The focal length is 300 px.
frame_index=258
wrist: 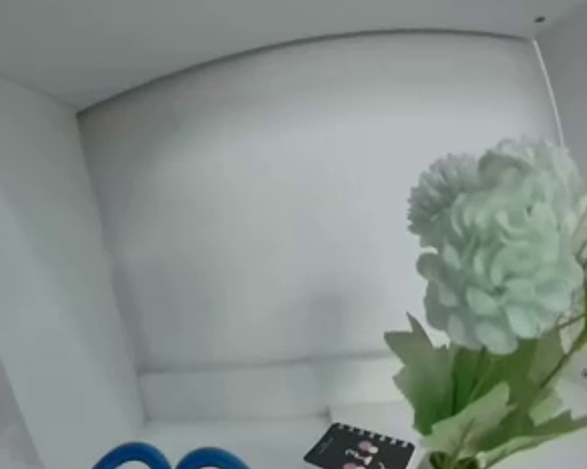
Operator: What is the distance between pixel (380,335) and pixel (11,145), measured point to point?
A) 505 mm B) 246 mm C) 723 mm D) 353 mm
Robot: A
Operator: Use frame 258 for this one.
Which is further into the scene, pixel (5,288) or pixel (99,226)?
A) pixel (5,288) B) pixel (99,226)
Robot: B
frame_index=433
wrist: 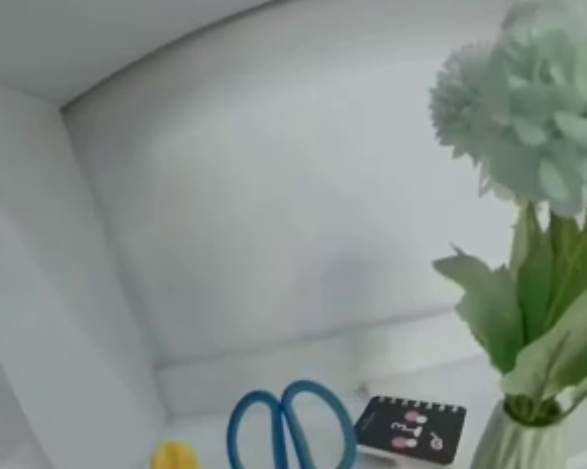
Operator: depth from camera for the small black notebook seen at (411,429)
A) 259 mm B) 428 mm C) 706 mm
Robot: A
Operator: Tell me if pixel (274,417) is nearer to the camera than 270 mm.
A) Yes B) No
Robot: A
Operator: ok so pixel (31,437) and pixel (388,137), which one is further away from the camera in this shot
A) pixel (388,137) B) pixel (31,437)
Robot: A
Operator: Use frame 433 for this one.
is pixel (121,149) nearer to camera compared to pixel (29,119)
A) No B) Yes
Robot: A
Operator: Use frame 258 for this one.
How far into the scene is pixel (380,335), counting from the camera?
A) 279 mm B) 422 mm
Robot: B
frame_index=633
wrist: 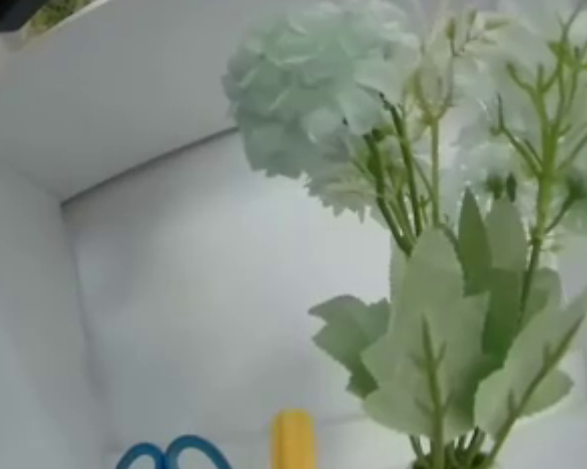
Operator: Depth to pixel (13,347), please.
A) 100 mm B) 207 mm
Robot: B
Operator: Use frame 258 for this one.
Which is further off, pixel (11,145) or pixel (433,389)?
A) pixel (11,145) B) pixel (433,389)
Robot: A
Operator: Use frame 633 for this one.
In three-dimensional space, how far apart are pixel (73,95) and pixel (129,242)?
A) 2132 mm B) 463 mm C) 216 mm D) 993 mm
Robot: C
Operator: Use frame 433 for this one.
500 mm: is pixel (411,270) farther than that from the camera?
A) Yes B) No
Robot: B
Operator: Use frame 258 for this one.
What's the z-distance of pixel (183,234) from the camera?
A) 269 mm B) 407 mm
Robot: B
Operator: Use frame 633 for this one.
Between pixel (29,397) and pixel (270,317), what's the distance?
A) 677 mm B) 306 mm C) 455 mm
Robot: B
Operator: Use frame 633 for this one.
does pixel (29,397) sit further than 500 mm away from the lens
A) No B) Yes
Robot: A
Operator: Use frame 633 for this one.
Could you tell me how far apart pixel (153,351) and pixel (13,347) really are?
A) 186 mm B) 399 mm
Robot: A
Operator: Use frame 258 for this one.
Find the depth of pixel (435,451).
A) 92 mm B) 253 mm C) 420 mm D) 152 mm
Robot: D
